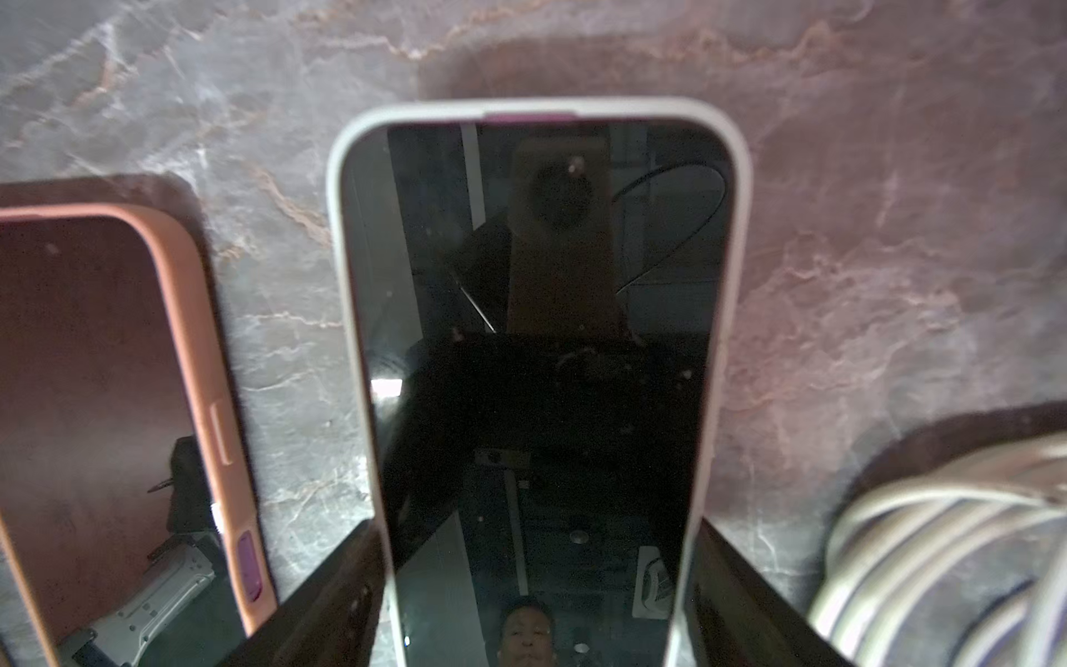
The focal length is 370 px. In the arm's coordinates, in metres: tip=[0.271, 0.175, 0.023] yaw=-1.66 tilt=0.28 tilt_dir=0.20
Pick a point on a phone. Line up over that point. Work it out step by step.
Phone: at (131, 540)
Spot straight below the gripper: (530, 522)
Error right in the picture: about -0.122 m
Error up in the picture: about -0.015 m
Picture right, in the arm's axes = (cos(yaw), sin(yaw)) = (cos(-1.66), sin(-1.66)) = (-0.089, -0.996)
Picture up, in the arm's axes = (-sin(yaw), cos(yaw)) = (0.996, -0.089)
Move = error right * picture right + error up * picture up = -0.122 * (-0.089, -0.996) + (-0.015) * (0.996, -0.089) = (-0.004, 0.123) m
Goal = tip + move = (0.271, 0.175) + (-0.004, 0.123) = (0.267, 0.298) m
Length of the move = sqrt((-0.004)^2 + 0.123^2) = 0.123 m
Lined up to begin with (within 0.02 m)? 0.123 >= 0.02, so no
